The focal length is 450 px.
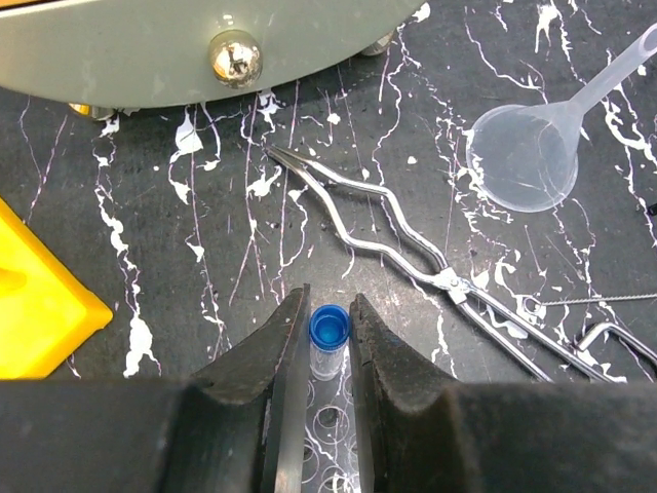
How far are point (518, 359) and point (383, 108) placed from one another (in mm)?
151

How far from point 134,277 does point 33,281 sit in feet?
0.142

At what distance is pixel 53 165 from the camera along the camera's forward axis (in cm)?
23.4

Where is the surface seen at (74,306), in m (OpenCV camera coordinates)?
(-0.117, 0.028, 0.204)

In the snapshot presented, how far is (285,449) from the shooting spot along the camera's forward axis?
0.105 m

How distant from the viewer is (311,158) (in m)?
0.225

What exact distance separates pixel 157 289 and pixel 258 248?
0.176ft

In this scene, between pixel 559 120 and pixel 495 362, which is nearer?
pixel 495 362

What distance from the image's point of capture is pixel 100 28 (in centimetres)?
16.1

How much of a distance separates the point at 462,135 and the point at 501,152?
2.4cm

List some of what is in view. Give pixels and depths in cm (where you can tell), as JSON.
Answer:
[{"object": "clear well plate", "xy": [335, 443]}, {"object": "blue cap", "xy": [327, 327], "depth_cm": 13.8}, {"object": "clear plastic funnel", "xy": [525, 154]}]

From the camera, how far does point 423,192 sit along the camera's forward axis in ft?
0.782

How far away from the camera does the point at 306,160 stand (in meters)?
0.225

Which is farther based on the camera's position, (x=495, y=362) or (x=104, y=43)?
(x=495, y=362)

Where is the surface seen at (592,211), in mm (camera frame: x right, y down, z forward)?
(145, -19, 239)

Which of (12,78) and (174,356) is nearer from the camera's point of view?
(12,78)

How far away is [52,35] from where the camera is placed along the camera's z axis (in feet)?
0.518

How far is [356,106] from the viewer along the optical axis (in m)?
0.249
